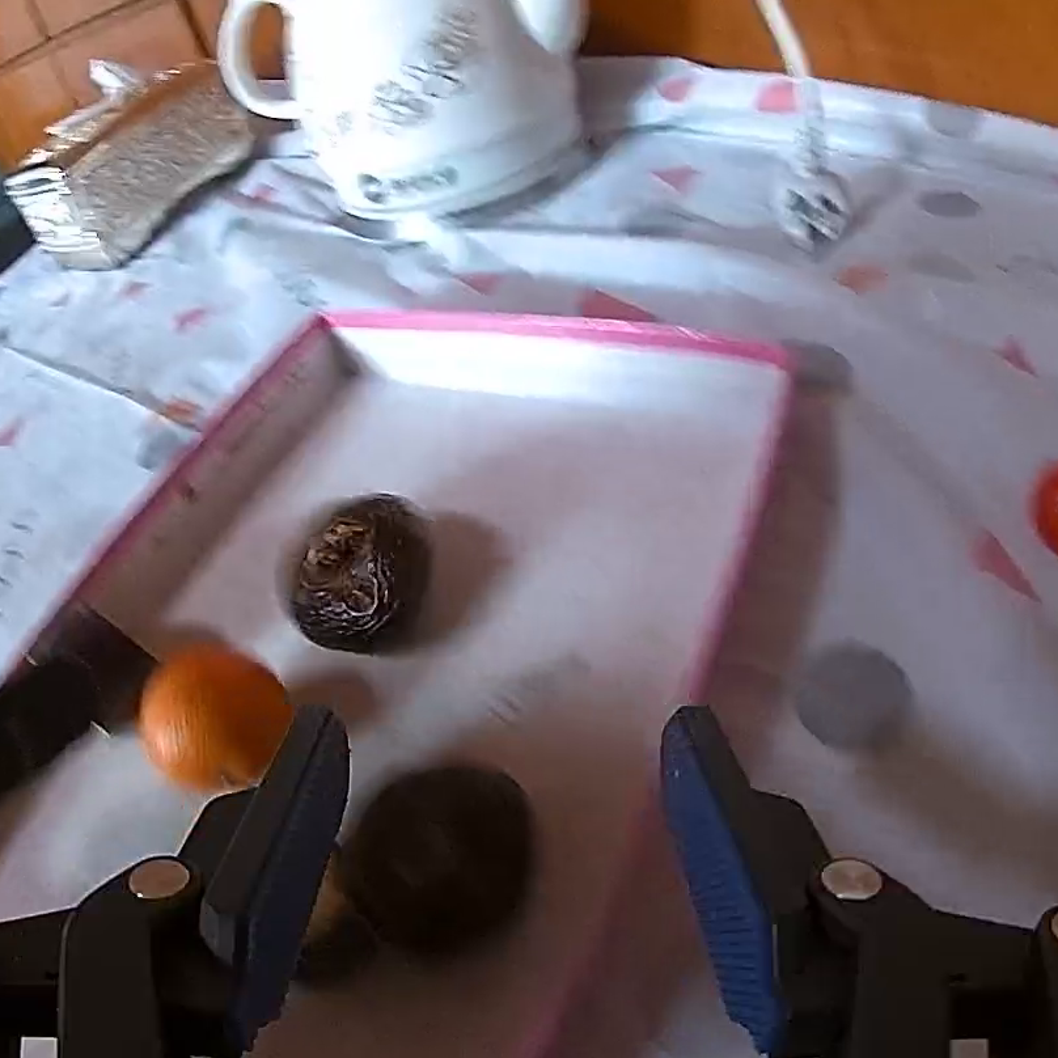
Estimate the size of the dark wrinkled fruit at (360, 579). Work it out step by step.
Real size ≈ 4.6 cm
Endpoints: (328, 648), (398, 499)
Size in the image = √((398 − 328)² + (648 − 499)²) = 165 px
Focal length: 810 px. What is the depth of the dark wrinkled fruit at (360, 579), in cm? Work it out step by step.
Depth = focal length × real size ÷ size in the image = 810 × 4.6 ÷ 165 = 22.6 cm
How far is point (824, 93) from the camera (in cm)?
35.3
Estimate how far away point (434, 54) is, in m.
0.336
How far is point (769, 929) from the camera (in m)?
0.072
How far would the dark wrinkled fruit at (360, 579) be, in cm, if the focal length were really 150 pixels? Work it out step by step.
Depth = focal length × real size ÷ size in the image = 150 × 4.6 ÷ 165 = 4.2 cm
